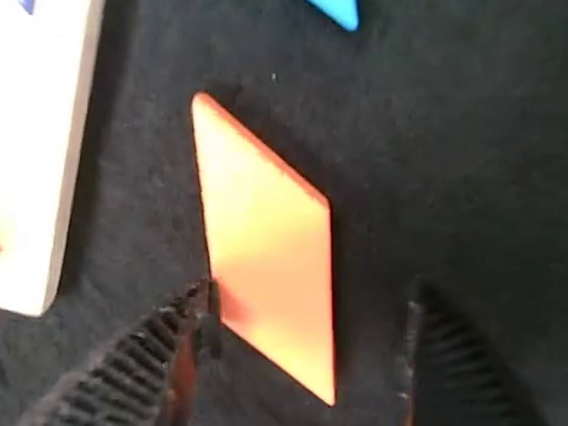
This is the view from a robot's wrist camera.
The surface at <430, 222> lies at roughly 4.8 inches from the camera.
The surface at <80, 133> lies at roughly 4.4 inches from the camera.
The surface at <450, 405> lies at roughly 3.6 inches from the camera.
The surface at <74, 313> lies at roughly 5.1 inches from the camera.
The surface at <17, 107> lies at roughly 4.3 inches from the camera.
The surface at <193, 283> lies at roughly 4.9 inches from the camera.
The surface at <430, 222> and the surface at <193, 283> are 2.1 inches apart.
